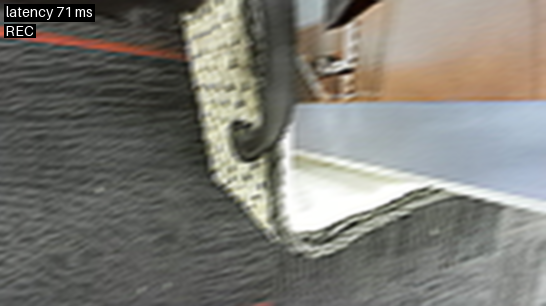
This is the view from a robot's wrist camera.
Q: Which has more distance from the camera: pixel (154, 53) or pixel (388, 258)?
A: Pixel (388, 258)
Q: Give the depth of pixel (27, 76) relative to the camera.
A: 234 mm
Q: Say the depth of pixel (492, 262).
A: 704 mm
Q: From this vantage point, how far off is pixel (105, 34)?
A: 253 mm
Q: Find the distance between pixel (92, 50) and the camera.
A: 251 mm
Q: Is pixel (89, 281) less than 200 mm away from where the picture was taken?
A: No
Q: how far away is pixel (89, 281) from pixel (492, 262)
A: 848 mm
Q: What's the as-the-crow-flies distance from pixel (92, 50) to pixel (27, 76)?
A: 54 mm
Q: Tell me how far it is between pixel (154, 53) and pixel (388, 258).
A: 491 mm
